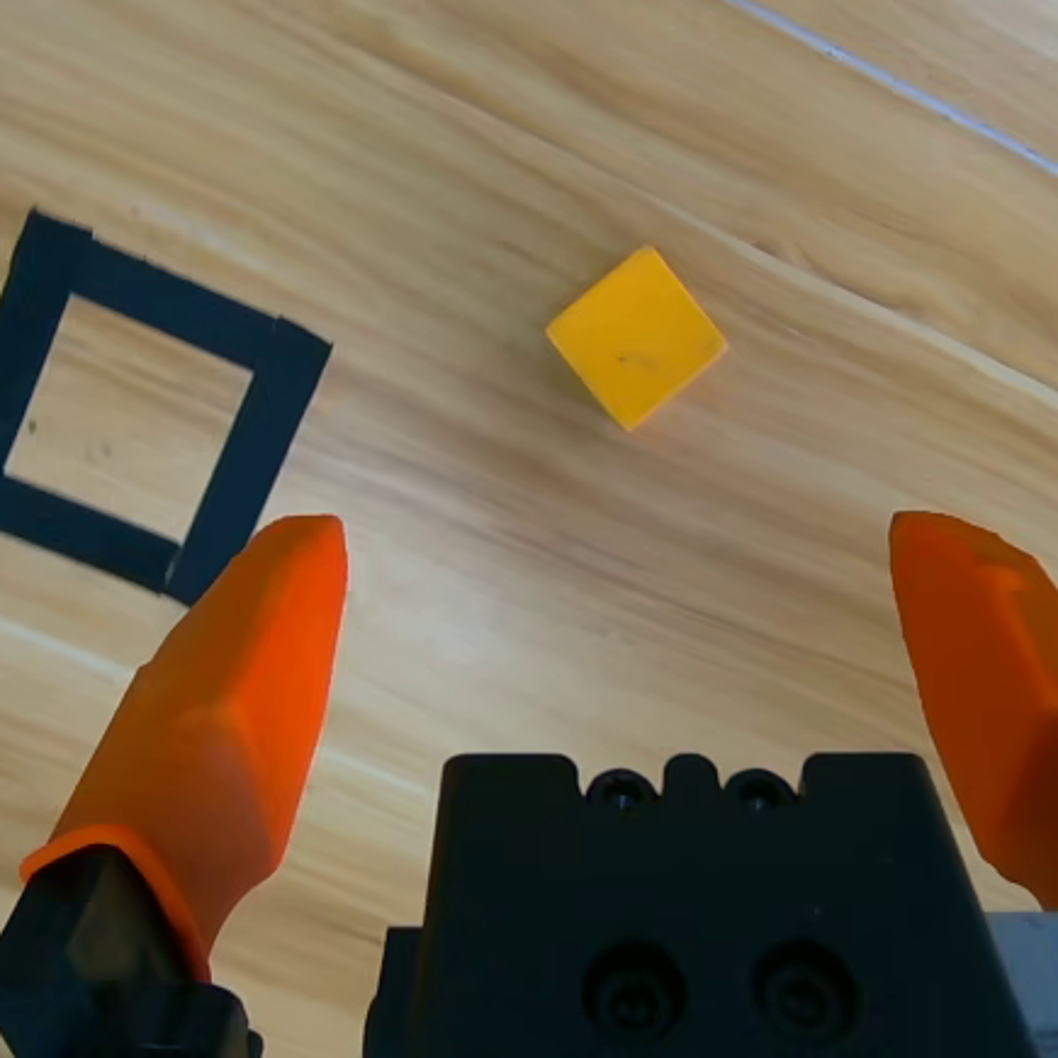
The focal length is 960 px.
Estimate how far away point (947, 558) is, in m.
0.132
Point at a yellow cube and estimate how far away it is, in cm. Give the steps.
Pixel: (638, 339)
Edge pixels: (594, 285), (680, 390)
Size in pixels = √((680 − 594)² + (390 − 285)²) = 136 px
Real size ≈ 4.0 cm
Distance = focal length × real size ÷ size in pixels = 960 × 4.0 ÷ 136 = 28.2 cm
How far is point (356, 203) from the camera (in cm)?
30.5
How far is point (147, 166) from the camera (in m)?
0.299
